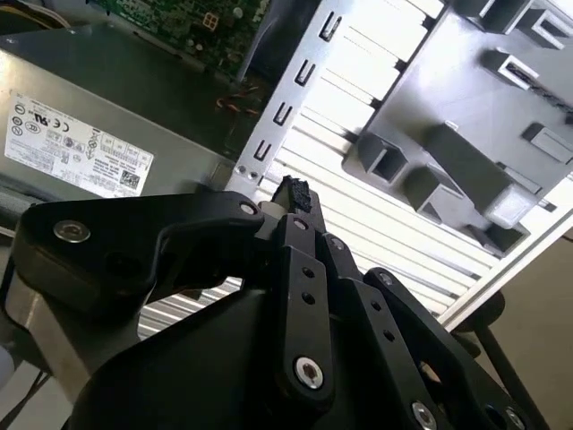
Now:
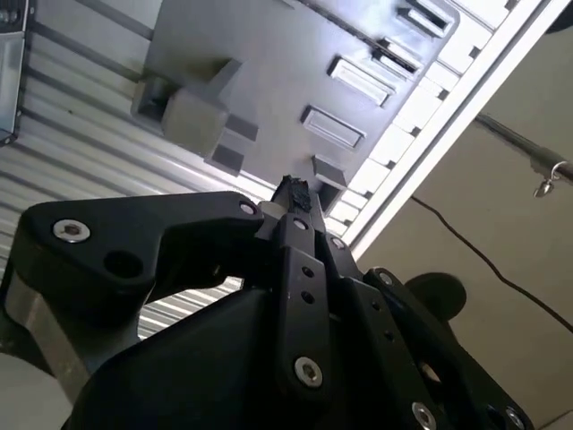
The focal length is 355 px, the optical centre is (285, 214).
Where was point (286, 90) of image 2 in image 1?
[484, 149]
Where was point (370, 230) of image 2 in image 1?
[519, 263]
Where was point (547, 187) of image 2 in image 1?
out of view
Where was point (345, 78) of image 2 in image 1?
[541, 142]
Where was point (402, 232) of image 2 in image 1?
hidden
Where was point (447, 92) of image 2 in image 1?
out of view
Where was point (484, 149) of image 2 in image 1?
hidden
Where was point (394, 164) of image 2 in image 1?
[555, 208]
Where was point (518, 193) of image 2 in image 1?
hidden
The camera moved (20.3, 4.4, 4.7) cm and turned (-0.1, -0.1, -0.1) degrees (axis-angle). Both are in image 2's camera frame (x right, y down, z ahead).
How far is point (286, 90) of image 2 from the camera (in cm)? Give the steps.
In image 1: (484, 149)
Lens distortion: small
Without the rotation = (484, 149) rotated by (0.1, 0.1, 0.1) degrees = (485, 149)
Disparity in x = 485 - 286 = 199 px
Pixels from centre = 485 - 285 = 200 px
Depth = (focal length * move right - pixels from centre * move ahead) / disparity = (355 * 20.3 - 200 * 4.7) / 199 = (7206.5 - 940) / 199 = 6266.5 / 199 = 31.5 cm
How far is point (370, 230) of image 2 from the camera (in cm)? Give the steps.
In image 1: (519, 263)
Lens distortion: small
Without the rotation = (519, 263) rotated by (0.1, 0.1, 0.1) degrees = (520, 263)
Disparity in x = 520 - 370 = 150 px
Pixels from centre = 520 - 285 = 235 px
Depth = (focal length * move right - pixels from centre * move ahead) / disparity = (355 * 20.3 - 235 * 4.7) / 150 = (7206.5 - 1104.5) / 150 = 6102 / 150 = 40.7 cm
